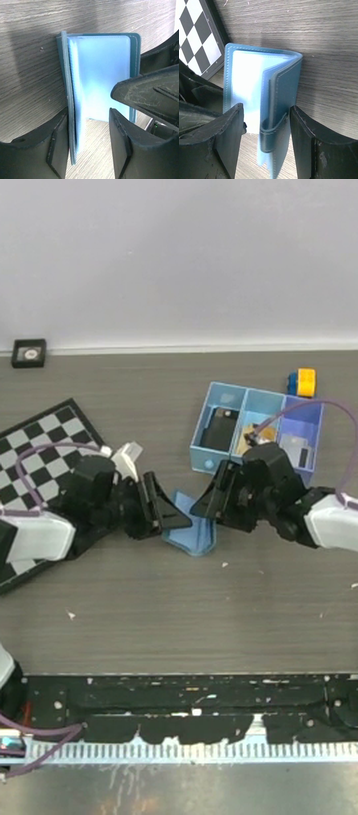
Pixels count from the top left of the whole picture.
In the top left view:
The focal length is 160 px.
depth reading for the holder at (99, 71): 15.0 cm.
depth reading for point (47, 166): 6.9 cm.
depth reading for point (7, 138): 13.9 cm.
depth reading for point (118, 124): 10.0 cm.
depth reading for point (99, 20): 21.6 cm.
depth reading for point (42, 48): 15.3 cm.
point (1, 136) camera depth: 13.4 cm.
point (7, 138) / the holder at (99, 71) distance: 10.0 cm.
